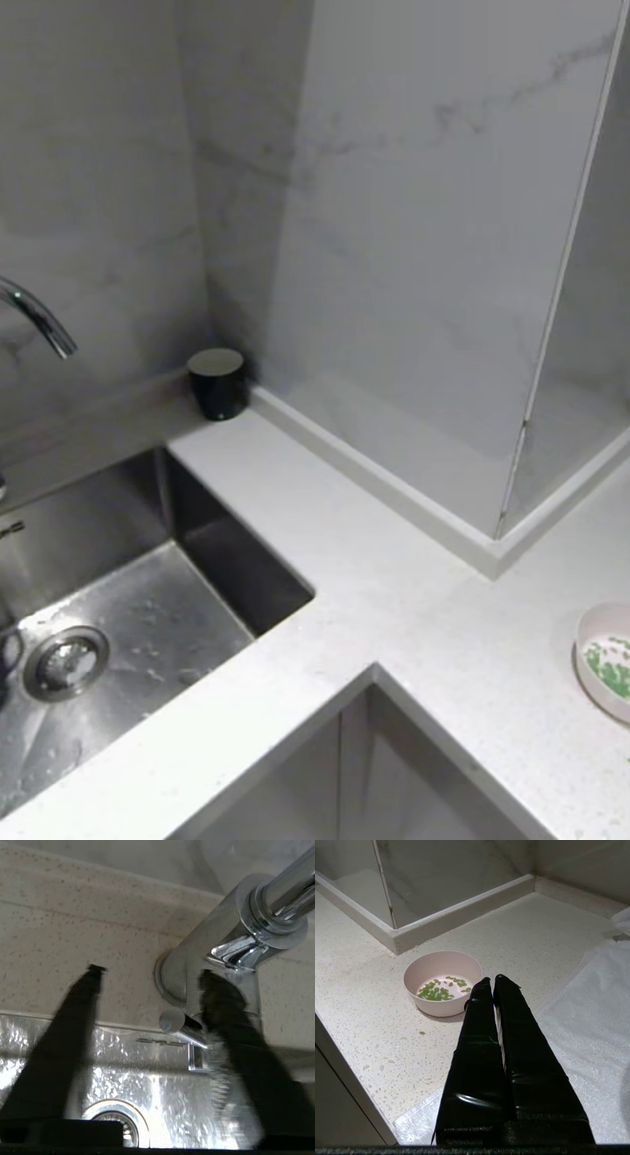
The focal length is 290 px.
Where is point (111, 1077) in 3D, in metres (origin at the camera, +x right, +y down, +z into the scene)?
(-0.067, 0.116, 0.406)

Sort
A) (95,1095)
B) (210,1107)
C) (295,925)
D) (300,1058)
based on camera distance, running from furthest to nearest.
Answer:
(210,1107), (95,1095), (300,1058), (295,925)

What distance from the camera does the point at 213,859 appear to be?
194mm

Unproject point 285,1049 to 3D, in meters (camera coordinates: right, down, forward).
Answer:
(0.120, 0.050, 0.287)

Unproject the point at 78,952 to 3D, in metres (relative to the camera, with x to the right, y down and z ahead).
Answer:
(-0.062, -0.035, 0.219)

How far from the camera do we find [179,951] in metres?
0.215

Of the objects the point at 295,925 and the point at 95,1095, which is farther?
the point at 95,1095

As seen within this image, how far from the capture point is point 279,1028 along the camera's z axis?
283 mm

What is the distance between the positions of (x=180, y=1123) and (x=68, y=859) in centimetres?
38.7

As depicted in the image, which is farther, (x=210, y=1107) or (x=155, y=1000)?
(x=210, y=1107)

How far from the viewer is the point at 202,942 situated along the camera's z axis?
18.2cm

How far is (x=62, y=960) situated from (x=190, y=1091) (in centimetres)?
32.0

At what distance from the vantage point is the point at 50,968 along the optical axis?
0.207 m

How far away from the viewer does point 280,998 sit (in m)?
0.289

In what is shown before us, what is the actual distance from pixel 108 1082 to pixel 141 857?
0.308 meters

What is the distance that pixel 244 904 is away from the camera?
0.153m

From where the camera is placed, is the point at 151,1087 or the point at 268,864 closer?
the point at 268,864

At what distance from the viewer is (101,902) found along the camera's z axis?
21.2 centimetres

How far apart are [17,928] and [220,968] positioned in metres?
0.147

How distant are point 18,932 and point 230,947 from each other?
0.491 ft

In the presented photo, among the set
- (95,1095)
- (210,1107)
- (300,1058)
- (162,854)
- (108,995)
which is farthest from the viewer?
(210,1107)

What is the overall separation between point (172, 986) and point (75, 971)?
3.00 inches

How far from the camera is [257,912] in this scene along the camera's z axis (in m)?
0.149
